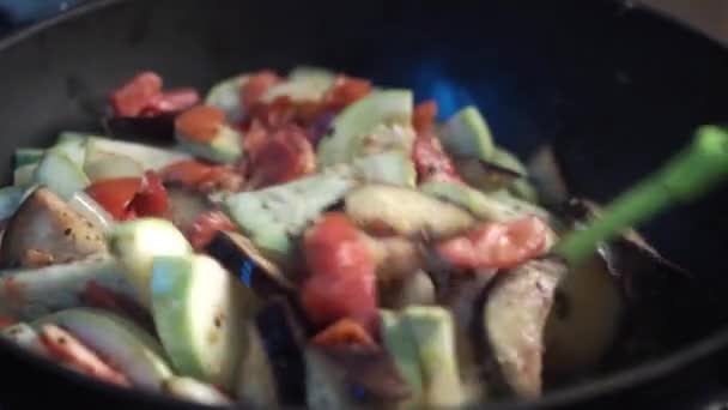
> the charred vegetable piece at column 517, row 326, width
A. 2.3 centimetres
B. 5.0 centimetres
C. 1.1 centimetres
A.
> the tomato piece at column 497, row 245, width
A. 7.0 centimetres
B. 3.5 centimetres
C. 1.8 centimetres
C.
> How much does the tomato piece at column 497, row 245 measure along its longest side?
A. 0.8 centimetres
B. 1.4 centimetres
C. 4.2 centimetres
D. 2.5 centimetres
C.
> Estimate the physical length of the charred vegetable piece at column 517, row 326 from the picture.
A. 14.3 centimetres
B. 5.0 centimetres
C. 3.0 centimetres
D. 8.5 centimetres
B.
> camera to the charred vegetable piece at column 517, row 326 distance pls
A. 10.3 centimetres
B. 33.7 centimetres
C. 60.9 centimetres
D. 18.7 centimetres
C.
